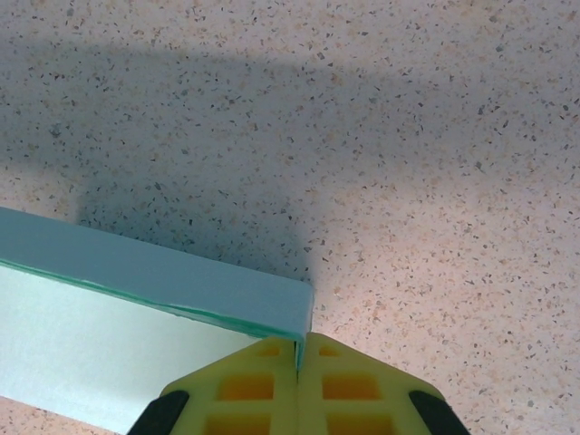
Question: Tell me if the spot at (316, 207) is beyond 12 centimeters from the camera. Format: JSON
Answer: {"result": true}

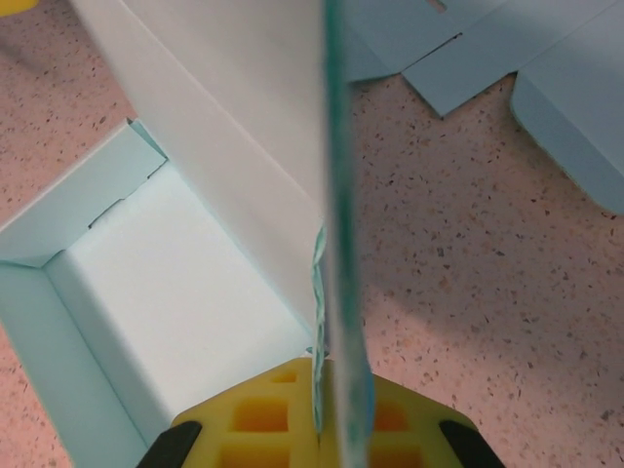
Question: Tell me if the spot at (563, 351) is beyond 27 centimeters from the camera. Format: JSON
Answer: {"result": false}

